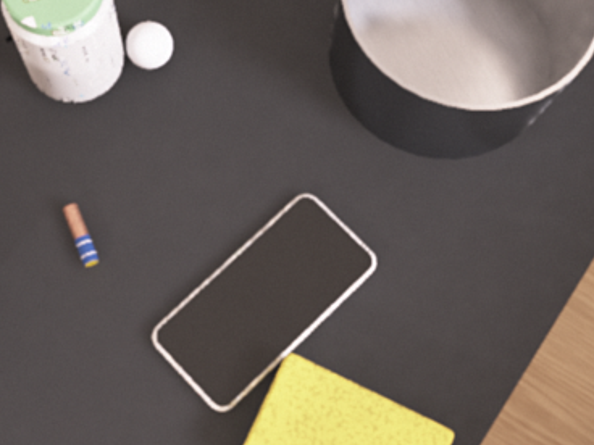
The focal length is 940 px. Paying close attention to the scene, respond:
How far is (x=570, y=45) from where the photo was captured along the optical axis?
0.668m

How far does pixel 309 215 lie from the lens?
2.151ft

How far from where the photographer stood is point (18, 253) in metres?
0.639

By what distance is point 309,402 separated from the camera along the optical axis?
0.598m

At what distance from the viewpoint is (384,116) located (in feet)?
2.124

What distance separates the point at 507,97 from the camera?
2.289 ft

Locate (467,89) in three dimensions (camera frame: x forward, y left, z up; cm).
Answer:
(69.7, -12.3, 9.7)

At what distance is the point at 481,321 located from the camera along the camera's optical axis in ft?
2.141

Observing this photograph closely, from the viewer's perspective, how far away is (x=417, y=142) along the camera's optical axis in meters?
0.661

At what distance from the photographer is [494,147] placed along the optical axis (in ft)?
2.235
